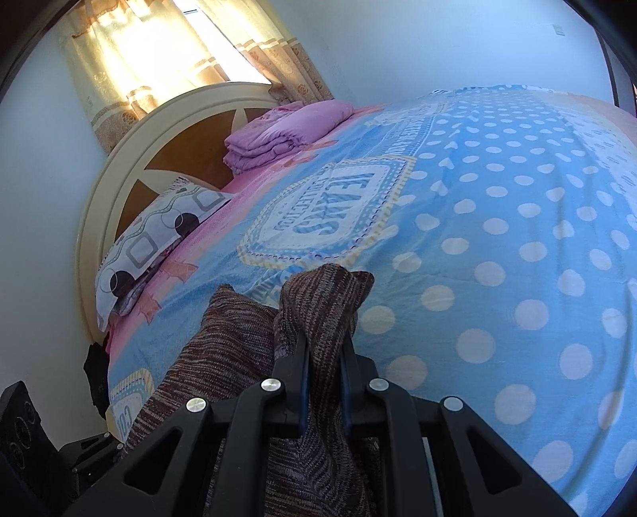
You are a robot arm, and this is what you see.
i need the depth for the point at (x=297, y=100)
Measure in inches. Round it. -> 48
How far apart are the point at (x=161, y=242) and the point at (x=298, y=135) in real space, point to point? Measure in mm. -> 608
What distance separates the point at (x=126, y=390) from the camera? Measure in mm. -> 281
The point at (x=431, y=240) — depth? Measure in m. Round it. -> 0.25
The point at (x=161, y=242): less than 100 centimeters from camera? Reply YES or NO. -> YES
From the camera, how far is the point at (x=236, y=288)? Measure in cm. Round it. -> 34
